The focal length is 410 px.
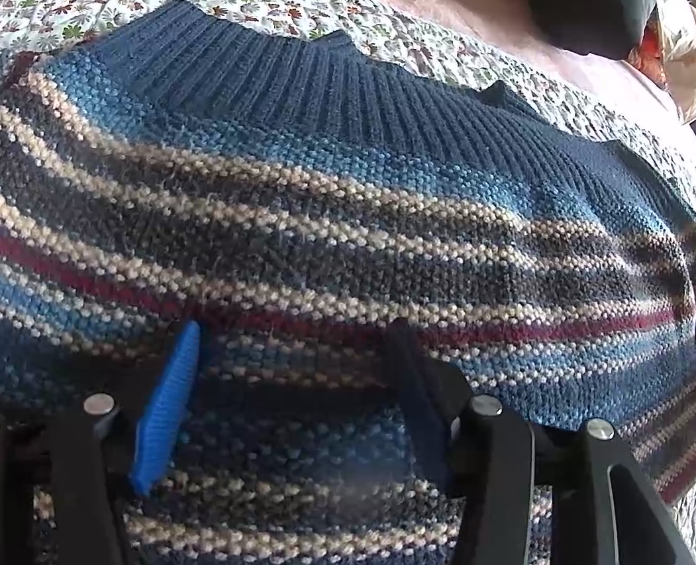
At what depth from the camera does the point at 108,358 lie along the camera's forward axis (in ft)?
0.322

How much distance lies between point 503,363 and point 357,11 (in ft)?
0.875

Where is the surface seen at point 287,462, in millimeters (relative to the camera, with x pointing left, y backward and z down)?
(14, -97, 47)

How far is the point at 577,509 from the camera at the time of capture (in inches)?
2.28

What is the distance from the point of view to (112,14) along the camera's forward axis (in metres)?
0.170

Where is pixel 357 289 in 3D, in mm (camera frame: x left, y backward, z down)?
(-3, -124, 2)

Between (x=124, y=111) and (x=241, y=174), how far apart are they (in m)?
0.056

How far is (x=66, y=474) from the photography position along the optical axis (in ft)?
0.167

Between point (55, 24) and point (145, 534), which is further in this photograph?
point (55, 24)

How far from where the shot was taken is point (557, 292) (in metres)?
0.151

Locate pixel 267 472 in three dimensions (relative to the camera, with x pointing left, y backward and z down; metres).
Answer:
(0.019, -0.095, 0.049)

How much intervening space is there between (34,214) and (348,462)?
121 millimetres

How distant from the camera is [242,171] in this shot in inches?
5.01

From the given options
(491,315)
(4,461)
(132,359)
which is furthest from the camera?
(491,315)

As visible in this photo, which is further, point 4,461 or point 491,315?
point 491,315

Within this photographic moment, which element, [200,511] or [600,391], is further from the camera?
[600,391]

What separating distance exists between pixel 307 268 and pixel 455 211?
0.062 meters

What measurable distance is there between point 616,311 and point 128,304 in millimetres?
193

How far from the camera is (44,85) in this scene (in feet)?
0.329

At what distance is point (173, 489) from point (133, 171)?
3.97 inches

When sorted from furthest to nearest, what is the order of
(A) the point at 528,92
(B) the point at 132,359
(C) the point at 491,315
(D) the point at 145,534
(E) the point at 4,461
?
1. (A) the point at 528,92
2. (C) the point at 491,315
3. (B) the point at 132,359
4. (D) the point at 145,534
5. (E) the point at 4,461

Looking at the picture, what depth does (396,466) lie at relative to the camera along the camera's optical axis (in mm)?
105

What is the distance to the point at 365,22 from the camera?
25.0 centimetres
